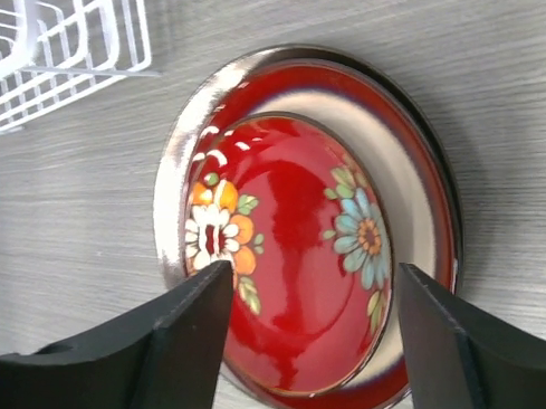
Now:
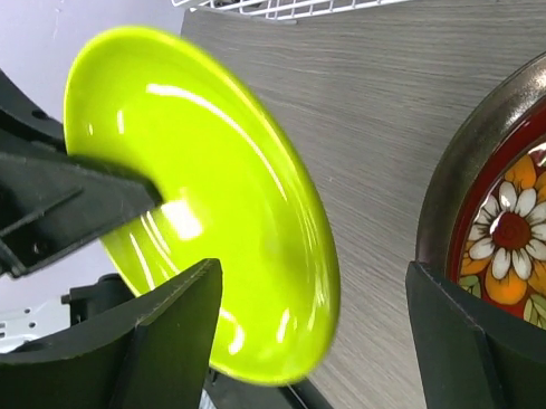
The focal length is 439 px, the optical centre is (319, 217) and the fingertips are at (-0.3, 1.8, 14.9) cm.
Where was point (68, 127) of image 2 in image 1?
out of view
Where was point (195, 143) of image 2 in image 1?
out of view
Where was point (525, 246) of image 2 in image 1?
[224, 246]
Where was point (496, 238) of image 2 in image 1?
[207, 248]
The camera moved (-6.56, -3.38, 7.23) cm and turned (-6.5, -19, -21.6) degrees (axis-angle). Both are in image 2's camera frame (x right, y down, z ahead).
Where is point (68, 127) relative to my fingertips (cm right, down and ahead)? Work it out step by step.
Match in image 1: out of view, so can't triangulate
Estimated depth ≈ 19.0 cm
Right of the camera = (x - centre x) · depth / focal length = (68 - 319) · 19.0 / 439 = -10.9 cm
Down from the camera = (y - centre y) · depth / focal length = (127 - 217) · 19.0 / 439 = -3.9 cm
Offset = (right, down, depth) - fingertips = (-10.9, -3.9, 19.0) - (-0.3, 1.8, 14.9) = (-10.6, -5.7, 4.1) cm
Is that point where the fingertips would close? no
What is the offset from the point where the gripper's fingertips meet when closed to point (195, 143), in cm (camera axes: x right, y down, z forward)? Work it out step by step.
Match in image 1: out of view, so can't triangulate
Estimated depth ≈ 16.7 cm
Right of the camera = (x - centre x) · depth / focal length = (195 - 319) · 16.7 / 439 = -4.7 cm
Down from the camera = (y - centre y) · depth / focal length = (143 - 217) · 16.7 / 439 = -2.8 cm
Offset = (right, down, depth) - fingertips = (-4.7, -2.8, 16.7) - (-0.3, 1.8, 14.9) = (-4.4, -4.6, 1.8) cm
Is that point where the fingertips would close? no
